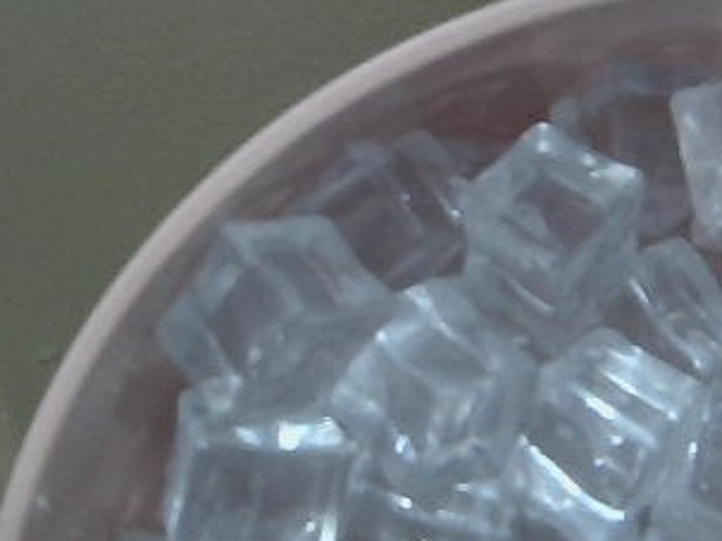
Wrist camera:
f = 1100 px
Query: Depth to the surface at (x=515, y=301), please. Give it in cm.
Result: 16.9cm
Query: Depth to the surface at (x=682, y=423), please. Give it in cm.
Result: 17.1cm
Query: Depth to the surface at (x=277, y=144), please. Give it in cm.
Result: 15.5cm
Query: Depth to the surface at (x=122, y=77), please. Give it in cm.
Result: 23.2cm
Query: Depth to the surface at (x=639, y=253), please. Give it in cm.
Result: 17.0cm
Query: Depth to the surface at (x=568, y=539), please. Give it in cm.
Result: 17.4cm
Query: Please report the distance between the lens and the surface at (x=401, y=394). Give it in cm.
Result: 16.8cm
